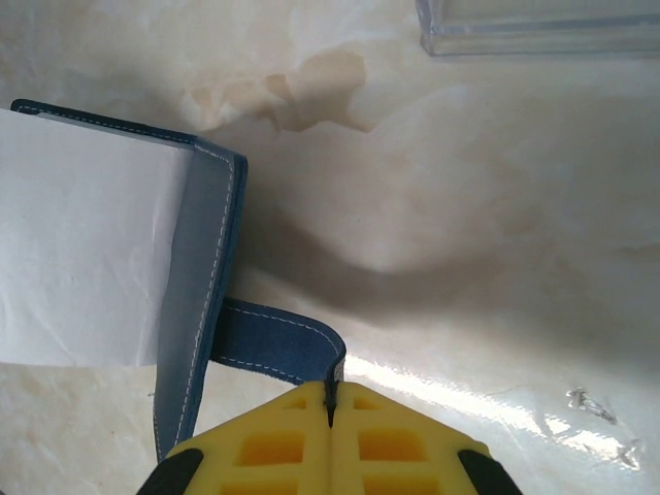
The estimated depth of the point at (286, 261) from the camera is 154 mm.
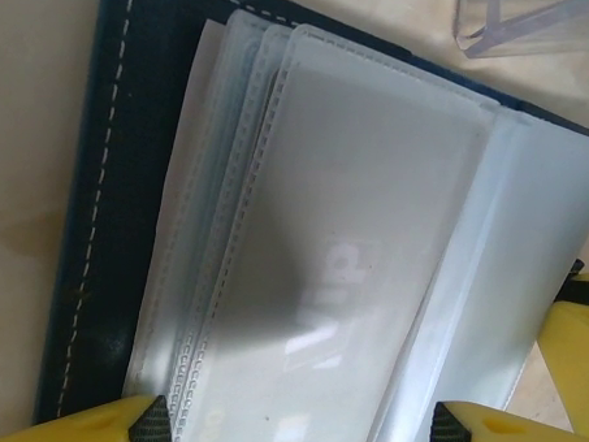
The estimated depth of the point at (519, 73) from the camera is 132 mm.
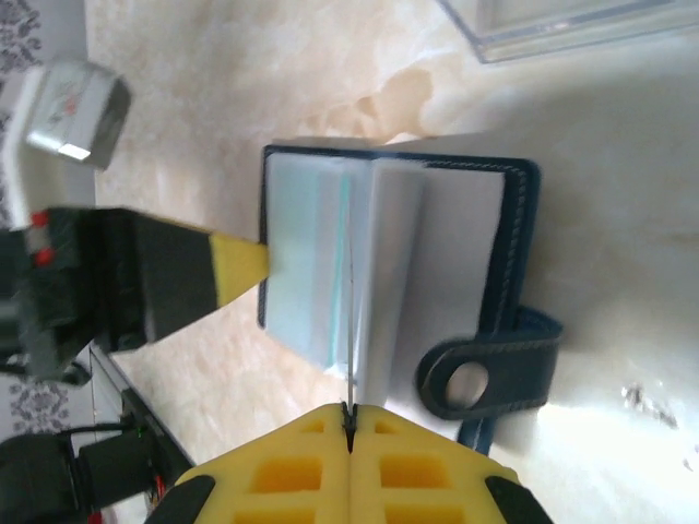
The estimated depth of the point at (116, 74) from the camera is 180 mm.
